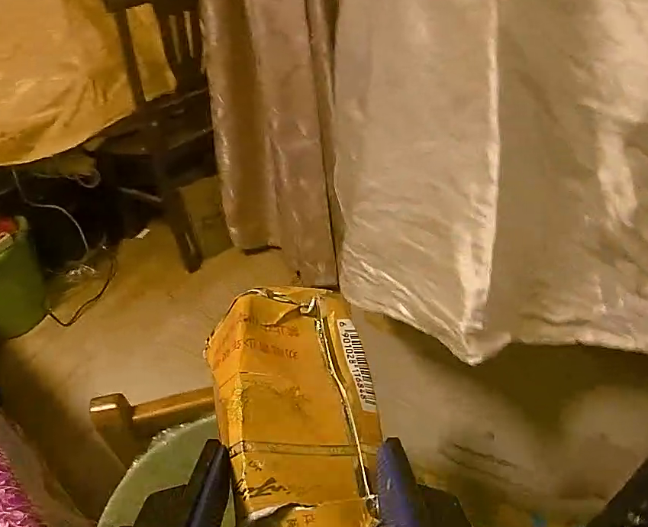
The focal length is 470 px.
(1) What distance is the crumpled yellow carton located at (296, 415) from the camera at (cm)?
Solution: 12.3 centimetres
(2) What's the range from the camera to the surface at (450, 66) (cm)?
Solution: 32.2 centimetres
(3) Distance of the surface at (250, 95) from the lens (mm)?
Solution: 1234 millimetres
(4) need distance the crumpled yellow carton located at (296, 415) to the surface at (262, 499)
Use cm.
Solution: 2.8 centimetres
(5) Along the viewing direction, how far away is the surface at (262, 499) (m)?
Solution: 0.100 metres
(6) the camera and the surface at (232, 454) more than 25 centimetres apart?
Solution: No
